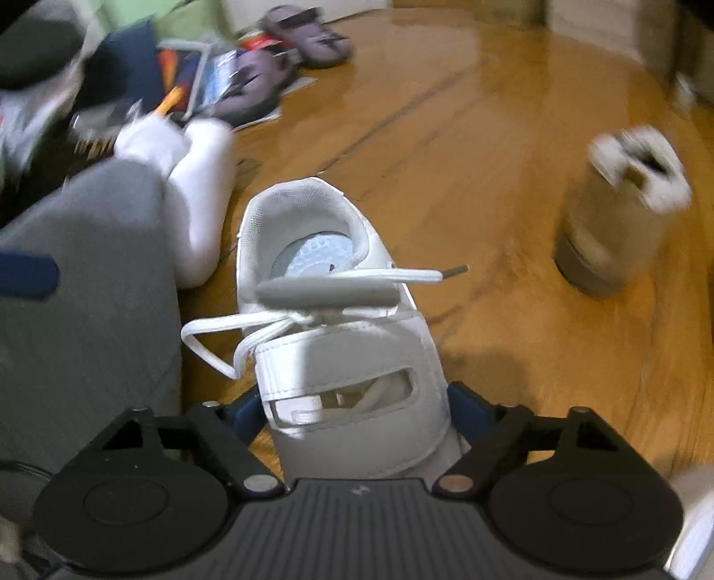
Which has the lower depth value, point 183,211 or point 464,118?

Point 183,211

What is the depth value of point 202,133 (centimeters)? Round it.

30 centimeters

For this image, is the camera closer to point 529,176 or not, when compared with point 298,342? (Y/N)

N

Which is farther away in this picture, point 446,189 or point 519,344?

Point 446,189

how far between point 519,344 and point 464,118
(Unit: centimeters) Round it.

32 centimeters

